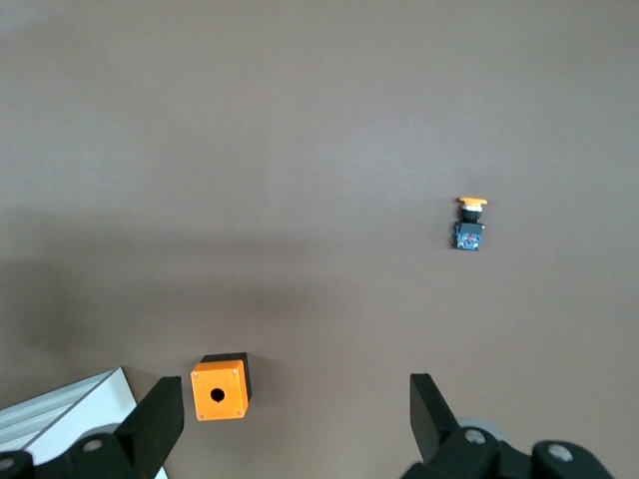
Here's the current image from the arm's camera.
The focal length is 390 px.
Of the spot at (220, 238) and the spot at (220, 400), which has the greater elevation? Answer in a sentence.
It's the spot at (220, 400).

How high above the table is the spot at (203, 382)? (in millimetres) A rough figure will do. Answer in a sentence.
It's 62 millimetres up.

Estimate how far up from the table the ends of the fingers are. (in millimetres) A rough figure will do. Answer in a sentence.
The tips are 442 millimetres up.

